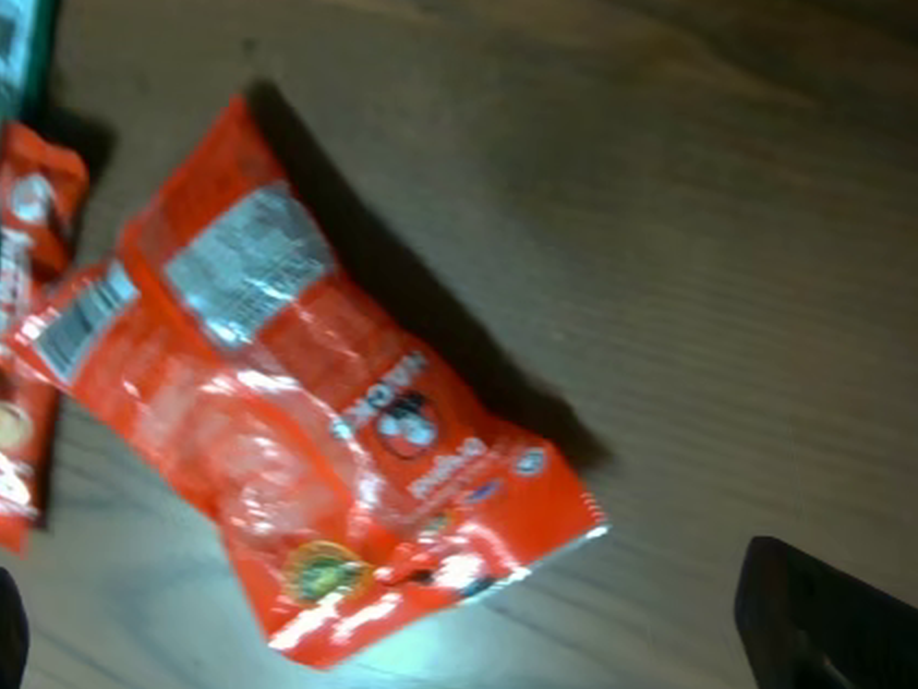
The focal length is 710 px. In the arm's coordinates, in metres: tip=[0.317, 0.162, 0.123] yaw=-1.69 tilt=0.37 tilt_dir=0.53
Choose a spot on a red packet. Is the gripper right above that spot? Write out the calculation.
Red packet: pixel (391, 502)
Going straight down, the gripper lands at: (448, 433)
Error right in the image ≈ -0.015 m
Error up in the image ≈ -0.021 m
Image right, in the arm's axes = (cos(yaw), sin(yaw)) = (cos(-1.69), sin(-1.69)) = (-0.119, -0.993)
Image up, in the arm's axes = (-sin(yaw), cos(yaw)) = (0.993, -0.119)
Move = error right × image right + error up × image up = -0.015 × (-0.119, -0.993) + (-0.021) × (0.993, -0.119) = (-0.019, 0.017) m
New position = tip + move = (0.317, 0.162) + (-0.019, 0.017) = (0.298, 0.179) m
Distance to move = √((-0.019)² + 0.017²) = 0.025 m
Lined up (within 0.02 m)? 0.025 ≥ 0.02, so no
